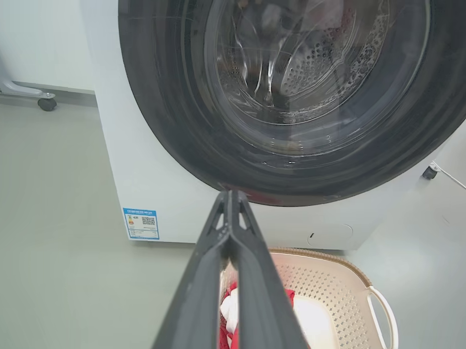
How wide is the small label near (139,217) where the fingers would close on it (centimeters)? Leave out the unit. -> 7.0
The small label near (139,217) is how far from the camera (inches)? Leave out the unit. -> 21.3
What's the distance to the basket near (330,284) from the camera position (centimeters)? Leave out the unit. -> 52.3
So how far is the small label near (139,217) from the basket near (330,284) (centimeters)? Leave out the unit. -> 44.4
